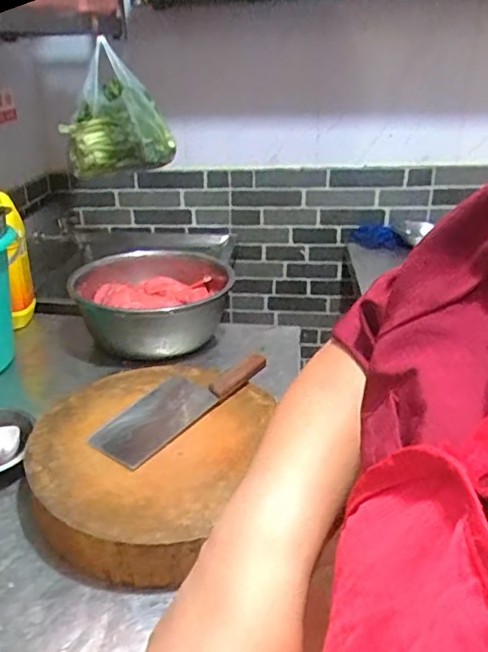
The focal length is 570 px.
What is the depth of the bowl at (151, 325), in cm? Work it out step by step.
Edge pixels: (67, 282), (234, 282)
Actual size ≈ 35.7 cm
Size in the image = 234 - 67 = 167 px
Depth = focal length * actual size / size in the image = 570 * 35.7 / 167 = 121.9 cm
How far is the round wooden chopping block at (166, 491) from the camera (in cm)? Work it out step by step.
Edge pixels: (26, 447), (257, 447)
Actual size ≈ 32.4 cm
Size in the image = 257 - 26 = 231 px
Depth = focal length * actual size / size in the image = 570 * 32.4 / 231 = 79.9 cm
